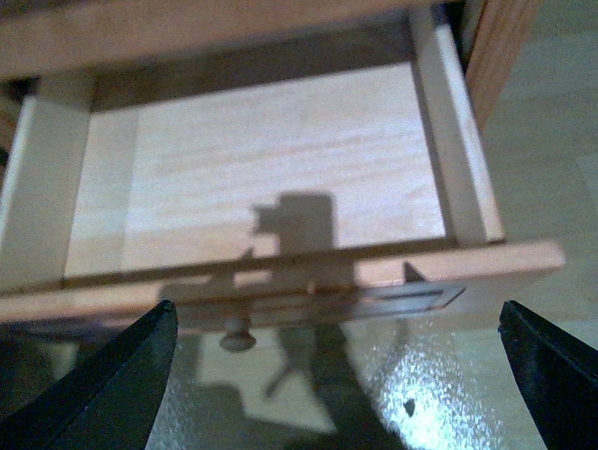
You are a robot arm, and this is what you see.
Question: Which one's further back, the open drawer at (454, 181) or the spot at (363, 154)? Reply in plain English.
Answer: Of the open drawer at (454, 181) and the spot at (363, 154), the more remote from the camera is the spot at (363, 154).

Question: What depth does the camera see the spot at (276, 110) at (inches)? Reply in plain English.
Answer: The depth of the spot at (276, 110) is 14.8 inches.

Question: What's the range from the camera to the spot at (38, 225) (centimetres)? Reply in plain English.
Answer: In camera coordinates, the spot at (38, 225) has a depth of 32.8 centimetres.

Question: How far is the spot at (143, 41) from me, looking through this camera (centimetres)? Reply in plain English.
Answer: Seen from the camera, the spot at (143, 41) lies at a depth of 26.7 centimetres.

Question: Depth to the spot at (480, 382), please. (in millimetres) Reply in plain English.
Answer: From the viewpoint of this photo, the spot at (480, 382) is 540 millimetres away.

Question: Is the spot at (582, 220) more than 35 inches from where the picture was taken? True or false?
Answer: false

